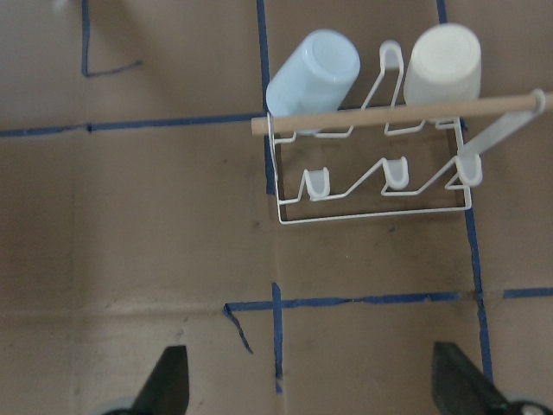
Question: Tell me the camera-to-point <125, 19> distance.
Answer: 54.5 centimetres

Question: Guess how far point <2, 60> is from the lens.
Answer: 54.5 centimetres

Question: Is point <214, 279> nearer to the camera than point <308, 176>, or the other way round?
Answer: Point <308, 176>

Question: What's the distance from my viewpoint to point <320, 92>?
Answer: 36.5 centimetres

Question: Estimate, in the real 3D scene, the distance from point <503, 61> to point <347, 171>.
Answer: 24.6 centimetres

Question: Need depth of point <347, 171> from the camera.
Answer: 50.1 centimetres

